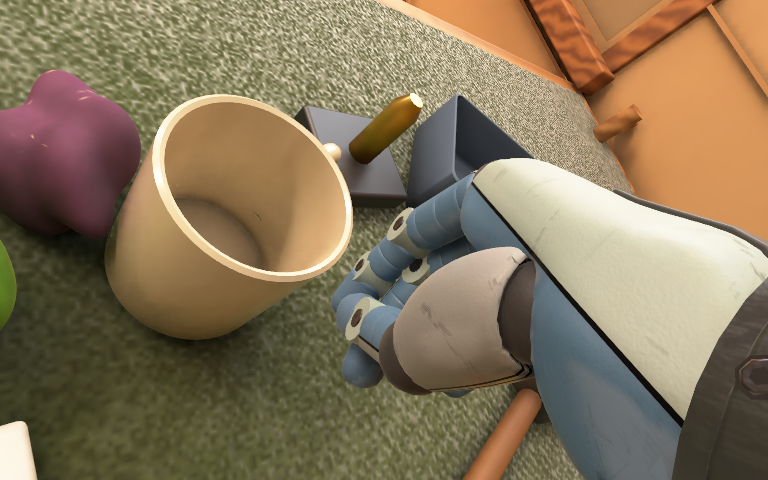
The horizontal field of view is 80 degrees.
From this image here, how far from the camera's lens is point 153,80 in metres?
0.29

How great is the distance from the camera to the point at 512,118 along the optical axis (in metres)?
0.65

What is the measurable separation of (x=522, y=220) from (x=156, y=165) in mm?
135

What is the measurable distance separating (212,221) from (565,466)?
1.132 ft

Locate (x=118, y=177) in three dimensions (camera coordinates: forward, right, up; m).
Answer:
(0.207, -0.120, 0.028)

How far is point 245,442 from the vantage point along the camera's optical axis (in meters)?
0.23

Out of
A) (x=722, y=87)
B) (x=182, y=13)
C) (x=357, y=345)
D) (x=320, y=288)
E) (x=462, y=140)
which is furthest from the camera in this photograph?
(x=722, y=87)

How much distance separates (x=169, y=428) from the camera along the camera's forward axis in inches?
8.38

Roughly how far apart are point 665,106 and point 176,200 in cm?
94.6

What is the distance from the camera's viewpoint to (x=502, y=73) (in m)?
0.71

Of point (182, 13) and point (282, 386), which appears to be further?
point (182, 13)

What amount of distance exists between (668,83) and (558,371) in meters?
1.03

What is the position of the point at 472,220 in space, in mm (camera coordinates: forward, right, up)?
(103, 20, 4)

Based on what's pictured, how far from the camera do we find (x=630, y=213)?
0.07 m

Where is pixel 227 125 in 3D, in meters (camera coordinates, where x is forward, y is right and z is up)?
(0.216, -0.074, 0.054)

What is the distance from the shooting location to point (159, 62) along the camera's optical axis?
300mm

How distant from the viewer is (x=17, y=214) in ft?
0.65

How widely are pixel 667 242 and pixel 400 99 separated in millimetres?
276

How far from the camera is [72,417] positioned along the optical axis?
19.2cm

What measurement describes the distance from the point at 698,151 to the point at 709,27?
223mm

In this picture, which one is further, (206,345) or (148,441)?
(206,345)

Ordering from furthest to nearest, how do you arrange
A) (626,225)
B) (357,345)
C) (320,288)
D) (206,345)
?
(320,288) > (206,345) > (357,345) > (626,225)

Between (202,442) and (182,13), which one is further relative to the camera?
(182,13)
